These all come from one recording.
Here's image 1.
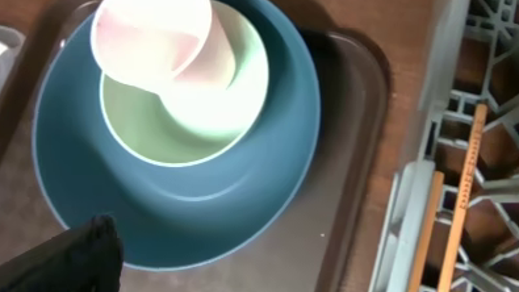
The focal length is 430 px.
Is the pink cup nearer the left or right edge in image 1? Left
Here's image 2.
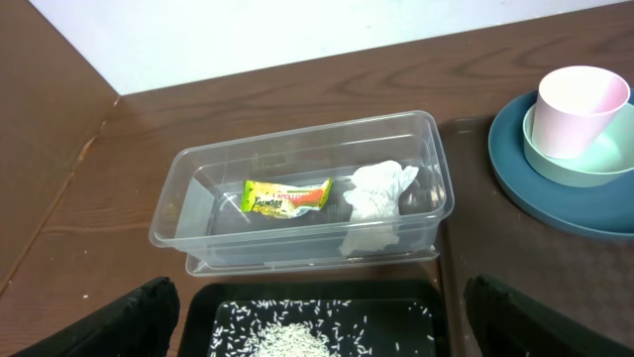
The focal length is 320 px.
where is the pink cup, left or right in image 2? Right
